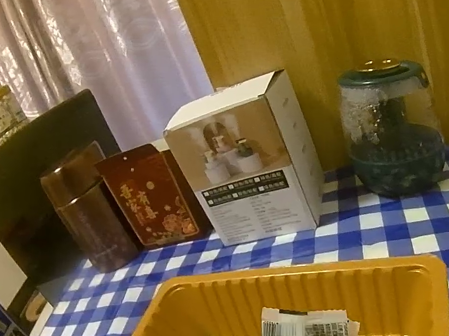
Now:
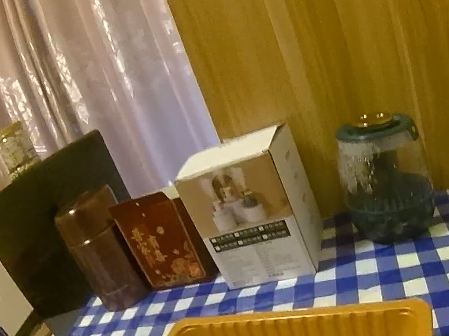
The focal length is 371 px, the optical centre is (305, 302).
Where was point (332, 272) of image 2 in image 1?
[334, 226]
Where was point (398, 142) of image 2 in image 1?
[406, 89]
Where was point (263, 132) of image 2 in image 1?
[259, 78]
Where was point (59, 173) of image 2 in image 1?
[47, 133]
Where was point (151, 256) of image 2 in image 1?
[141, 213]
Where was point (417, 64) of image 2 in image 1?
[426, 11]
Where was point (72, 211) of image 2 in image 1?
[58, 170]
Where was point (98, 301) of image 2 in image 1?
[88, 264]
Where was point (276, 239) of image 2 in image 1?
[273, 191]
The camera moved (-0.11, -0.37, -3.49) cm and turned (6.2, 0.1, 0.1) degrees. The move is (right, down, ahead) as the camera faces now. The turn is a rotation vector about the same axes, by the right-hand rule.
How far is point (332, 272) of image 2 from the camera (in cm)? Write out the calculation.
Same point in image 1: (334, 226)
Lens distortion: small
Corrected for the turn = (334, 226) rotated by (-6.2, -0.1, -0.1) degrees = (333, 267)
Disparity in y = 267 − 272 = -5 px, too small to triangulate
Estimated depth ≈ 48.8 cm
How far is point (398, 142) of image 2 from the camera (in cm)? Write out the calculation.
Same point in image 1: (406, 89)
Lens distortion: too large to triangulate
Estimated depth ≈ 40.7 cm
